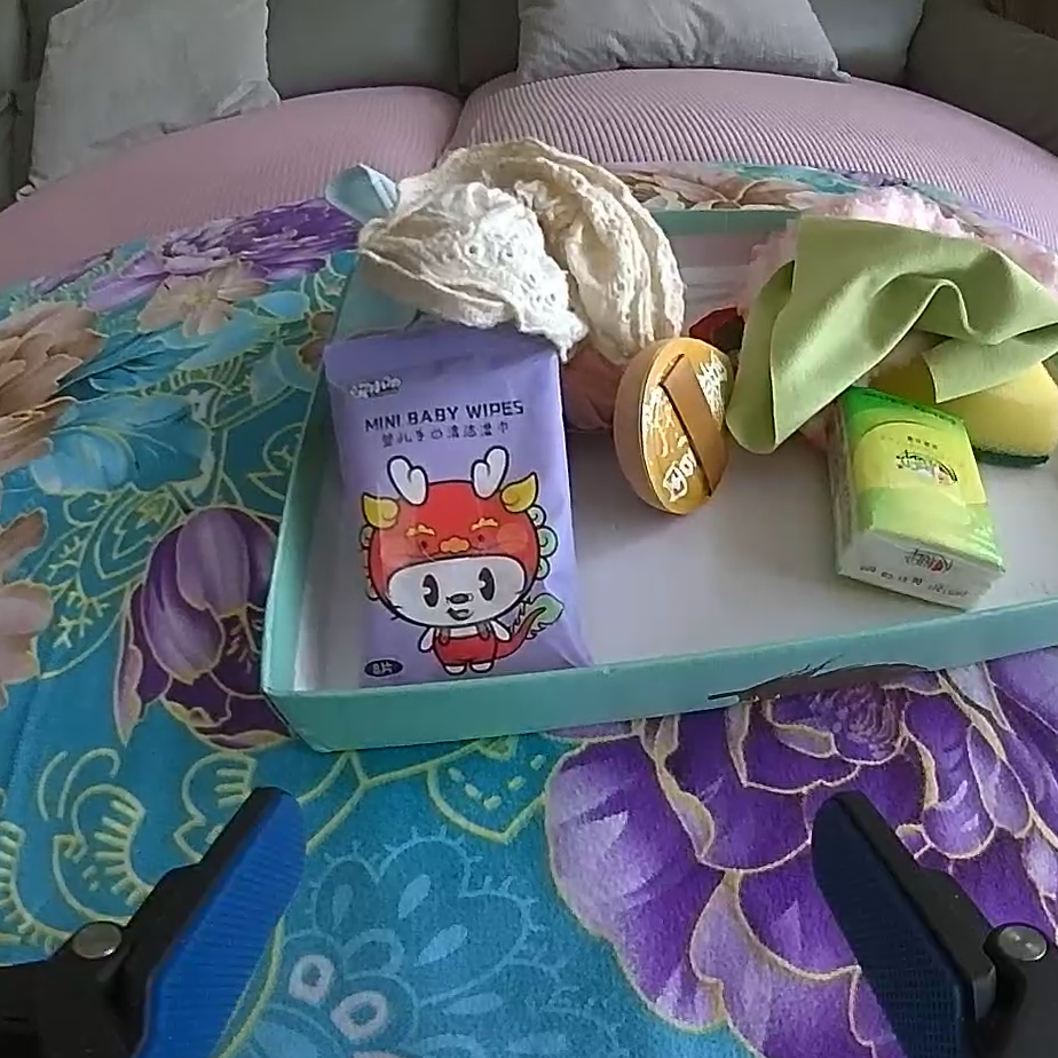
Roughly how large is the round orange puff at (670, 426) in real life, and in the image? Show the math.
Actual span ≈ 4.7 cm
Endpoints: (669, 513), (672, 338)
Apparent span = √((672 - 669)² + (513 - 338)²) = 175 px
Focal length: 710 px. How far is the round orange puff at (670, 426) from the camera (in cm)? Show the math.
Distance = focal length × actual span / apparent span = 710 × 4.7 / 175 = 19.1 cm
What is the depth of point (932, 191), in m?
0.390
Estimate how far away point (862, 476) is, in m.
0.173
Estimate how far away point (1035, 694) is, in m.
0.160
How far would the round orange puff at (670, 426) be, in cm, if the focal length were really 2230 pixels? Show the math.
Distance = focal length × actual span / apparent span = 2230 × 4.7 / 175 = 59.9 cm
